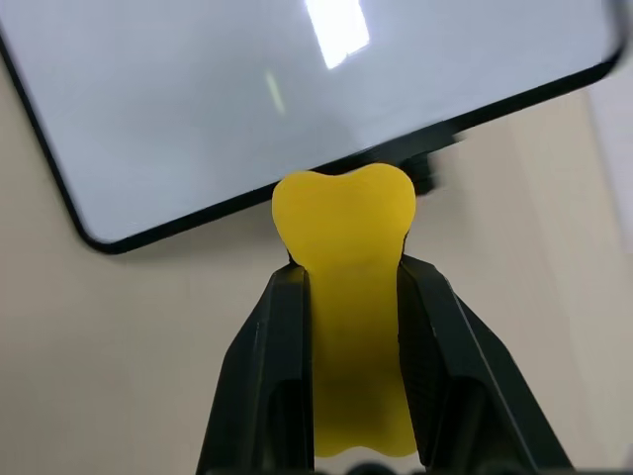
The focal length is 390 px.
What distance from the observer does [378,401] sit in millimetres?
84

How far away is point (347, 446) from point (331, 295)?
0.034 m

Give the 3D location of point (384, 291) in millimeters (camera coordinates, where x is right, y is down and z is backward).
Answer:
(16, 12, -86)

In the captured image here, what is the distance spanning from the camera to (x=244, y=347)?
6.6cm

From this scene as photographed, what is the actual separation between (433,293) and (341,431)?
3.8 centimetres

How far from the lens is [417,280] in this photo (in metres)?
0.077

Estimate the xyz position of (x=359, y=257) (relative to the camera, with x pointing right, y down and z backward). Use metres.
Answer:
(0.011, 0.005, -0.087)

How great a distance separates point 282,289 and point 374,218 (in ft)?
0.088

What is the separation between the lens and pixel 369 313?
8.5 centimetres

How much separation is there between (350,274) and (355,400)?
0.027m

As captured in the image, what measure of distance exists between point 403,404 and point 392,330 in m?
0.016

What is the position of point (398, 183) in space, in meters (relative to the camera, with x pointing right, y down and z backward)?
(0.020, -0.012, -0.090)

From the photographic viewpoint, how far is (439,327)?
6.6 cm

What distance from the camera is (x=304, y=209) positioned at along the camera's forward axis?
89mm

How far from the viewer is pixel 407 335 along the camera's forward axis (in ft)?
0.257

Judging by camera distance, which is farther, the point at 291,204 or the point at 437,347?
the point at 291,204

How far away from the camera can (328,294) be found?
8.6 centimetres

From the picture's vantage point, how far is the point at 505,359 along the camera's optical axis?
0.209ft

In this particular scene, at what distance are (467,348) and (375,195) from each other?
0.039 metres
